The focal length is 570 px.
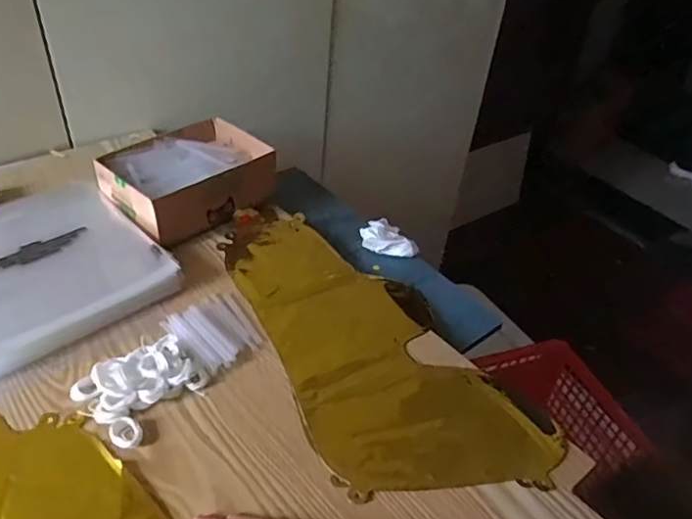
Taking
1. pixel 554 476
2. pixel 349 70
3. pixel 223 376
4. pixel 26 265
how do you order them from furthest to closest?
pixel 349 70 → pixel 26 265 → pixel 223 376 → pixel 554 476

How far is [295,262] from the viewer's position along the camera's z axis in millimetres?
679

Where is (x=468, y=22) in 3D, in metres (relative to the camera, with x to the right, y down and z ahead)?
(0.283, -0.549, 1.341)

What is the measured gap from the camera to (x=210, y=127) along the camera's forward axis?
0.794 metres

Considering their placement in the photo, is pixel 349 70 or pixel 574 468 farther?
pixel 349 70

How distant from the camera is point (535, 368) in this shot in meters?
0.964

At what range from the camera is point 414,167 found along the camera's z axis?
163.0 cm

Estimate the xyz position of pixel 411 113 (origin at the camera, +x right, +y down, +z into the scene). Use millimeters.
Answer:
(174, -388, 1535)

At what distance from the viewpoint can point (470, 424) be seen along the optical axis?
505mm

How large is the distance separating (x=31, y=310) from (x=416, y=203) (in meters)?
1.235

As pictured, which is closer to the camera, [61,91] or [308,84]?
[61,91]

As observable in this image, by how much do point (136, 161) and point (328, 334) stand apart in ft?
1.065

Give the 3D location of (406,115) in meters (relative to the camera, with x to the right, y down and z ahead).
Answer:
(0.163, -0.387, 1.552)

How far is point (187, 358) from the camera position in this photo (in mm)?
528

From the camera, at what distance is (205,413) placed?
508mm

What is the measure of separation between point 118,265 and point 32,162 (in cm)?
31.8

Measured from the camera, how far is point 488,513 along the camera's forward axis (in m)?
0.460

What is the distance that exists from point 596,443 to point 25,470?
2.733 ft

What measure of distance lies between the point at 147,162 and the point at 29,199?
15.3 centimetres

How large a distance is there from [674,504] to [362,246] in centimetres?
54.4

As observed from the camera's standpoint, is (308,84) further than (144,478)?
Yes

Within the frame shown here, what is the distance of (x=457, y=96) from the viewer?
4.865ft

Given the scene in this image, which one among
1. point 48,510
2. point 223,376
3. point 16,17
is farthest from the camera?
point 16,17
